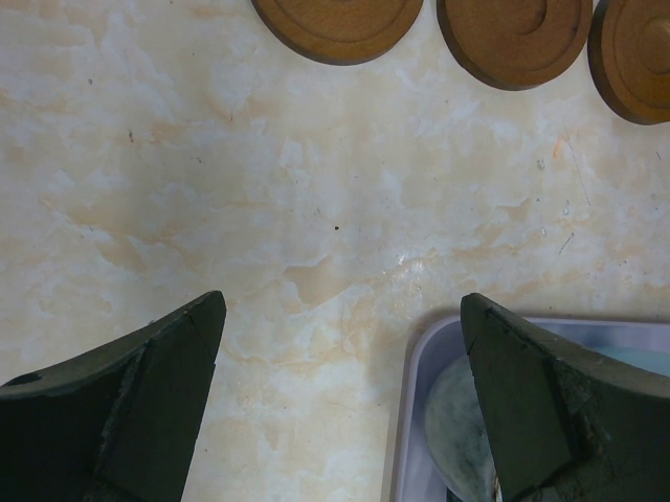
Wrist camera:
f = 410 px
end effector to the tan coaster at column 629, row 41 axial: 21.6 centimetres.
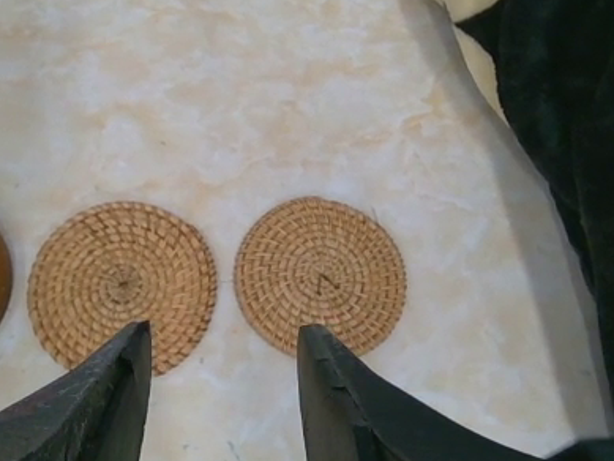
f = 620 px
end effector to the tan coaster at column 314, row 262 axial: 14.9 centimetres.
